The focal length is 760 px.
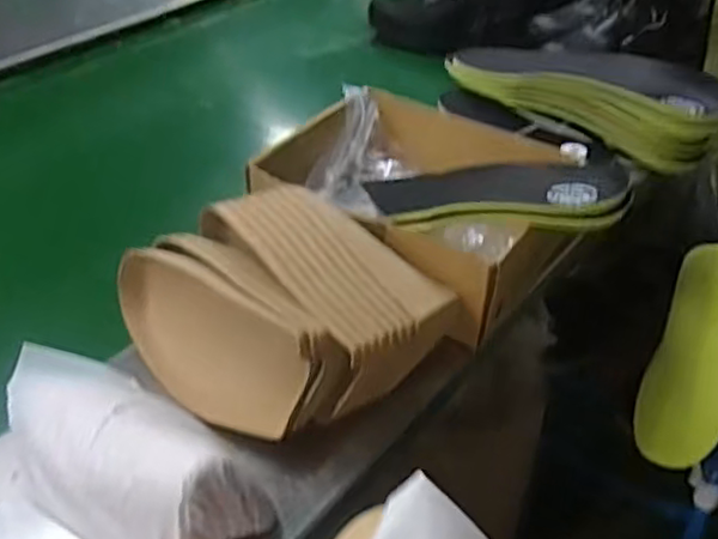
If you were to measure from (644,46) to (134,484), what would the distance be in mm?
956

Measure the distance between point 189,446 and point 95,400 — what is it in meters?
0.111

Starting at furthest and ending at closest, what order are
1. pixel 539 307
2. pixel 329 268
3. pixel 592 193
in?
1. pixel 539 307
2. pixel 592 193
3. pixel 329 268

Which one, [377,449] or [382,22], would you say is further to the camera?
[382,22]

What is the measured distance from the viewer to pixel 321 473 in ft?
1.873

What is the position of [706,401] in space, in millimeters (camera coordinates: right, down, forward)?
(403, 153, 871)

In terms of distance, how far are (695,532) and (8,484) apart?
31.67 inches

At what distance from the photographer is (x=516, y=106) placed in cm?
84.5

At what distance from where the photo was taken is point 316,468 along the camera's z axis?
0.572m

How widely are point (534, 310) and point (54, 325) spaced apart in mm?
914

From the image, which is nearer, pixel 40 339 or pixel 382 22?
pixel 382 22

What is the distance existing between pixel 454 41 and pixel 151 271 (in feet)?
2.305

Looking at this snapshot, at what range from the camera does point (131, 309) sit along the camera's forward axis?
0.644 meters

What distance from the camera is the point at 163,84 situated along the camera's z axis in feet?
3.936

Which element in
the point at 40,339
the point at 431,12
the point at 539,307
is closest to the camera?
the point at 539,307

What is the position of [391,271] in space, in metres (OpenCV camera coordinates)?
(0.026, 0.001, 0.597)

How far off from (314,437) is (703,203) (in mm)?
1177

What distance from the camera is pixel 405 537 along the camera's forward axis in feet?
1.063

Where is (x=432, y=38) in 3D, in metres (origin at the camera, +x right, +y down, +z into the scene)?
(0.112, -0.349, 1.157)

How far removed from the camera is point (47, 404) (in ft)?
1.841

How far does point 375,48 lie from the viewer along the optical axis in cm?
117.7

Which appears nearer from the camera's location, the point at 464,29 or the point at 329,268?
the point at 329,268

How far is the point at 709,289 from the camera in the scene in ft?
3.064
